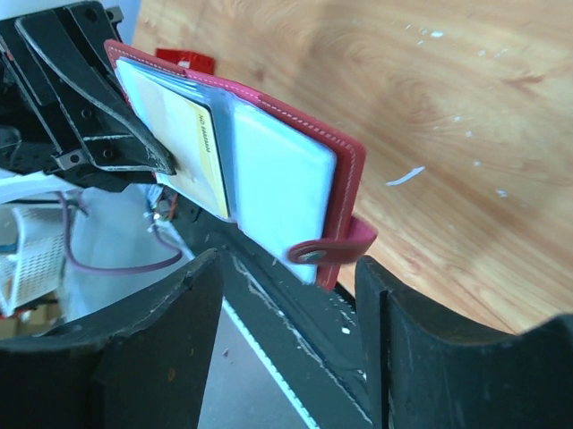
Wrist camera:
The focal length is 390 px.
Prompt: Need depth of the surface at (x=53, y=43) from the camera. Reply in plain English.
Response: From where the picture was taken, the surface at (x=53, y=43) is about 23.3 cm away.

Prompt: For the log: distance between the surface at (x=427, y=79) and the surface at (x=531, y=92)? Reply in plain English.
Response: Between the surface at (x=427, y=79) and the surface at (x=531, y=92), the distance is 7.3 cm.

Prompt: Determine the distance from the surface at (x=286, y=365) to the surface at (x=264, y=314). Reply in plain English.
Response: Between the surface at (x=286, y=365) and the surface at (x=264, y=314), the distance is 5.7 cm.

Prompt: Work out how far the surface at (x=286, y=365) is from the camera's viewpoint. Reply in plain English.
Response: From the viewpoint of this photo, the surface at (x=286, y=365) is 38.7 cm away.

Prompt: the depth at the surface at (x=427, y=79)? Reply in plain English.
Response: Relative to the camera, the surface at (x=427, y=79) sits at a depth of 28.0 cm.

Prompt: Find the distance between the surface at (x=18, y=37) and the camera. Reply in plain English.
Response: The surface at (x=18, y=37) lies at roughly 23.4 cm from the camera.

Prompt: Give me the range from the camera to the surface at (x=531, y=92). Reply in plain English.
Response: The surface at (x=531, y=92) lies at roughly 23.2 cm from the camera.

